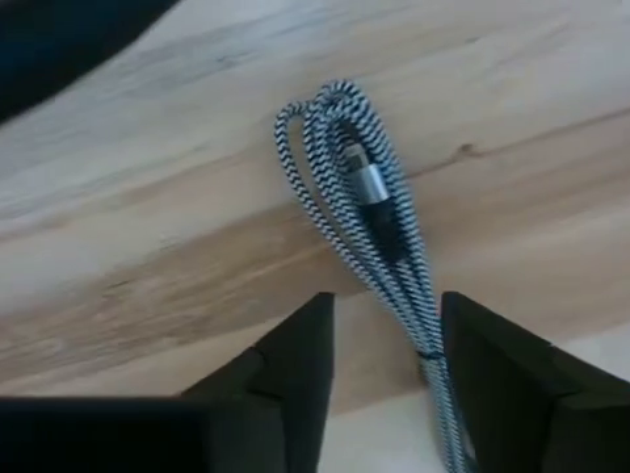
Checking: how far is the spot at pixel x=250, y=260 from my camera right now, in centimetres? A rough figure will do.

14

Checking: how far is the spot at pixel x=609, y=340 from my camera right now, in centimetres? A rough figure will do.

15

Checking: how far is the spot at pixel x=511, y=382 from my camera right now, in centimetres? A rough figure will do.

7

